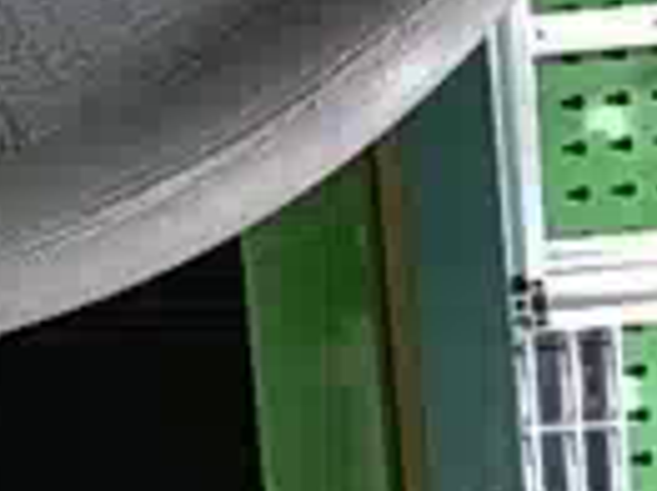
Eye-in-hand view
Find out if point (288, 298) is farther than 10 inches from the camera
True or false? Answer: True.
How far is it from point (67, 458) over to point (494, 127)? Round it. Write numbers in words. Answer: Forty-one inches.
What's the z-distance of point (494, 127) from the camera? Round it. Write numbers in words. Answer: Thirteen inches.
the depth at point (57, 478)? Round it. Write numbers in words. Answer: Fifty inches.
